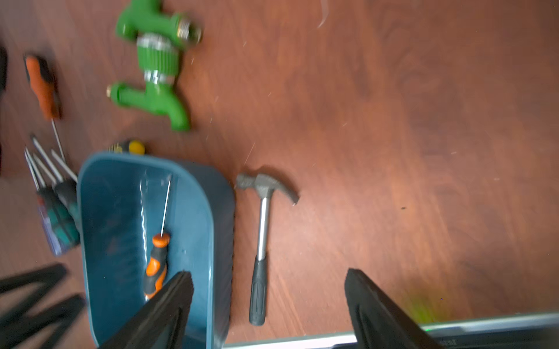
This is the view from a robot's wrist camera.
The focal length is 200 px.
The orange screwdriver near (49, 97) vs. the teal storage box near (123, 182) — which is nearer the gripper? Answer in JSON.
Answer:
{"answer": "teal storage box"}
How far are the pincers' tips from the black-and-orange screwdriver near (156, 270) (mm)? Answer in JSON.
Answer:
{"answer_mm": 220}
